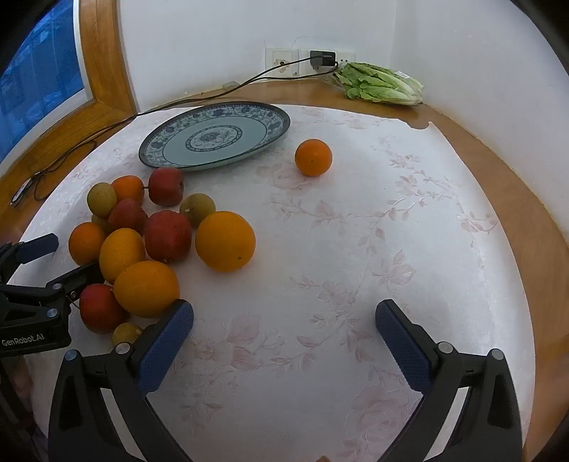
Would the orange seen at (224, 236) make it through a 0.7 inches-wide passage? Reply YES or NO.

NO

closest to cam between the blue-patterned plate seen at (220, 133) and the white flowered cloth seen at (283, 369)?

The white flowered cloth

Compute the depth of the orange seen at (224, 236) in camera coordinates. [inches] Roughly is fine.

About 4 inches

